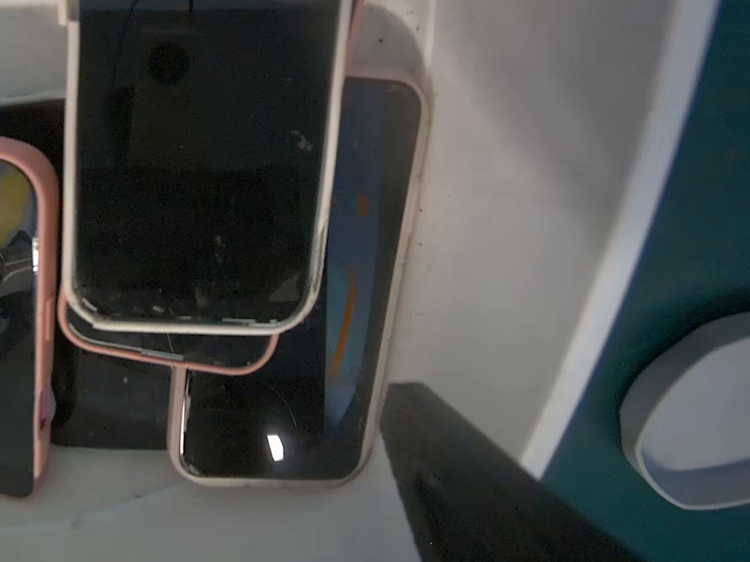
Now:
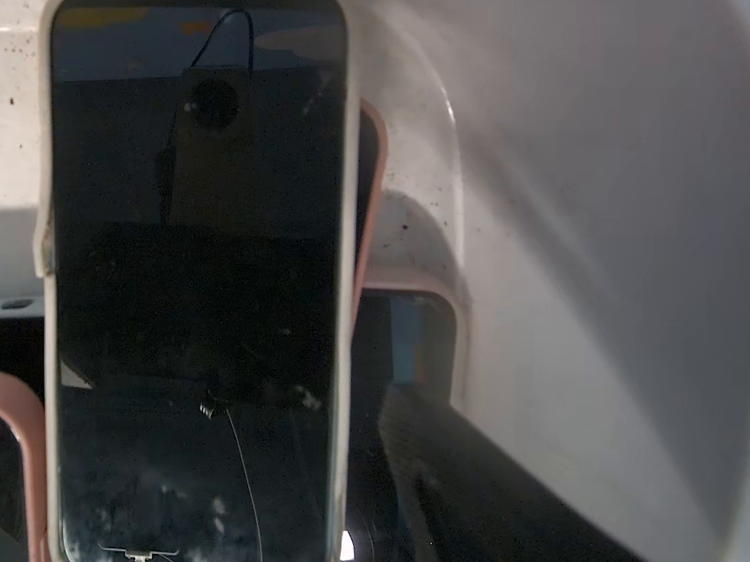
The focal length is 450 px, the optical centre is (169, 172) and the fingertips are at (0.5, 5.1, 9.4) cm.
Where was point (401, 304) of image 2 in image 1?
[377, 92]
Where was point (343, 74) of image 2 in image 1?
out of view
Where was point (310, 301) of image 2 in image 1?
[310, 54]
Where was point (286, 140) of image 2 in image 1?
out of view
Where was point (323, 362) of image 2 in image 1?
[318, 107]
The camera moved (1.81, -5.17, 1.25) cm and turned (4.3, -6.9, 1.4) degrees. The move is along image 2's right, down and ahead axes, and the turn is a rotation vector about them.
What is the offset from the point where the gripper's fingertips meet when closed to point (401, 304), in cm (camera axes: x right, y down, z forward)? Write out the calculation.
In image 1: (377, 92)
Lens distortion: small, but non-square pixels can throw off triangulation
Depth ~ 12.9 cm
Right of the camera ~ 6.6 cm
Down from the camera ~ 3.5 cm
From the fingertips = (right, down, depth) - fingertips = (6.6, 3.5, 12.9) - (0.5, 5.1, 9.4) = (6.1, -1.6, 3.5) cm
Between the fingers? no
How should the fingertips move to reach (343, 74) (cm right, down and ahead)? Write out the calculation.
In image 1: out of view, so can't triangulate
Depth ~ 10.0 cm
Right of the camera ~ 3.9 cm
Down from the camera ~ -2.0 cm
From the fingertips = (right, down, depth) - fingertips = (3.9, -2.0, 10.0) - (0.5, 5.1, 9.4) = (3.4, -7.1, 0.6) cm
Between the fingers? no
